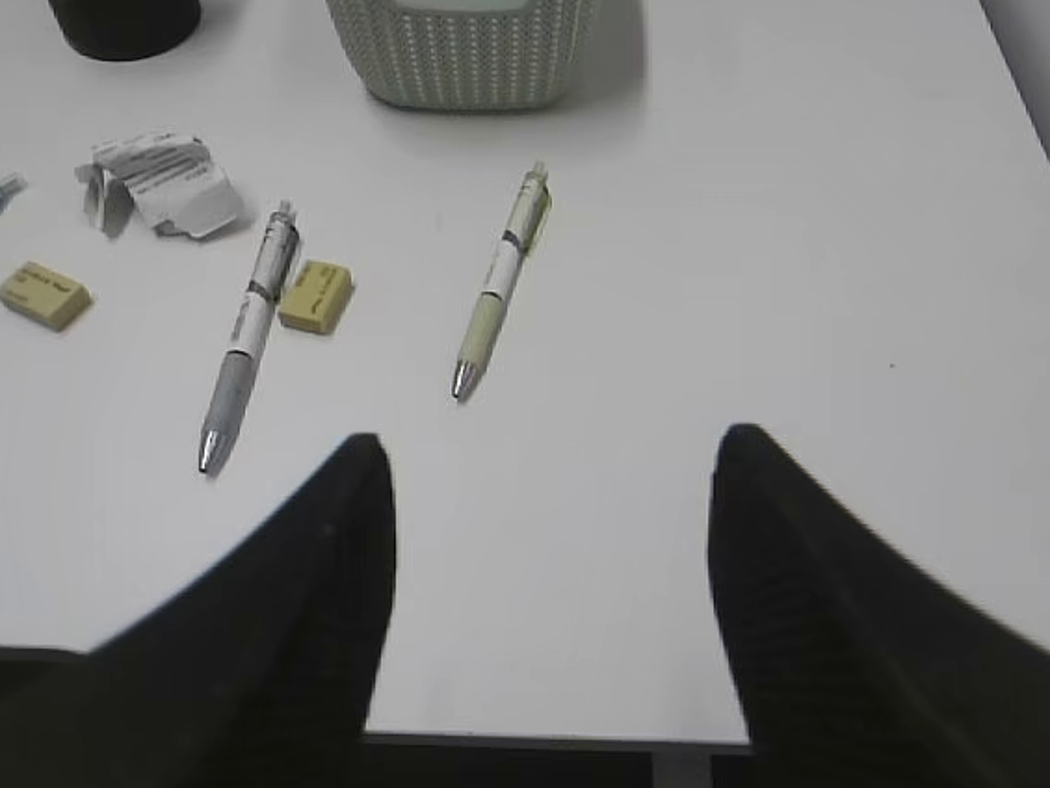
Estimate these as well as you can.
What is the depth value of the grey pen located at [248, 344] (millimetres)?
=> 391 millimetres
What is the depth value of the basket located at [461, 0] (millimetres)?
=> 462 millimetres
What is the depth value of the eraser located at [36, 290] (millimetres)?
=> 402 millimetres
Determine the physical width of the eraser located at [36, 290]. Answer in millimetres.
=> 22 millimetres
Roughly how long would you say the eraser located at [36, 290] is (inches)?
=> 1.3 inches
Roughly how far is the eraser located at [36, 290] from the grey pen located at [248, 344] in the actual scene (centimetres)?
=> 9.9 centimetres
